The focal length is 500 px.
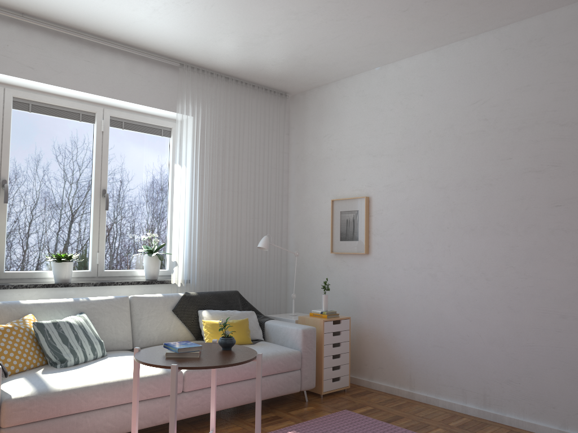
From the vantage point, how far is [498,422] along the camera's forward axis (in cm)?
359

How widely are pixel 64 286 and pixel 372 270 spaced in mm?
2570

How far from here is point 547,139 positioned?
3455mm

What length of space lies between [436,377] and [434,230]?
3.86ft

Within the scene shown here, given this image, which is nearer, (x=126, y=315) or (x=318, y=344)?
(x=126, y=315)

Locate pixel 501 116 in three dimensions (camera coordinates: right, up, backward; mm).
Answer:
(1573, 806, -3705)

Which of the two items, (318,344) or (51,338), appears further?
(318,344)

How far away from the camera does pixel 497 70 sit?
3744mm

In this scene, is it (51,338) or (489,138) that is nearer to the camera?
(51,338)

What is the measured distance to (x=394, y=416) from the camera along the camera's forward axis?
3701 millimetres

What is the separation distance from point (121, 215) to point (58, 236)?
1.82 ft

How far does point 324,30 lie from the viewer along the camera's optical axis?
3847 mm

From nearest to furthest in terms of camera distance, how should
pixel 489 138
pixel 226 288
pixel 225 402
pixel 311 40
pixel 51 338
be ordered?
pixel 51 338, pixel 225 402, pixel 489 138, pixel 311 40, pixel 226 288

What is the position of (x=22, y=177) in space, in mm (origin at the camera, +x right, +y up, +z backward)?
(-2075, 370, -3901)

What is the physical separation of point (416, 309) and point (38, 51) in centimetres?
359

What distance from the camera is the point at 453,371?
12.8ft

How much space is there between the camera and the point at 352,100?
4.80m

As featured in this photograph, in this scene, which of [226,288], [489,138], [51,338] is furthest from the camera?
[226,288]

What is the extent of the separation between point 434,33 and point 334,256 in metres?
2.17

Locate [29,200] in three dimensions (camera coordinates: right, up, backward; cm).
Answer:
(-204, 20, -393)

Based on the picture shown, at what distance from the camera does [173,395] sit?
2.23 metres

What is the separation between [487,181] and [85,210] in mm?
3248

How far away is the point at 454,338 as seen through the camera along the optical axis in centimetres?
390
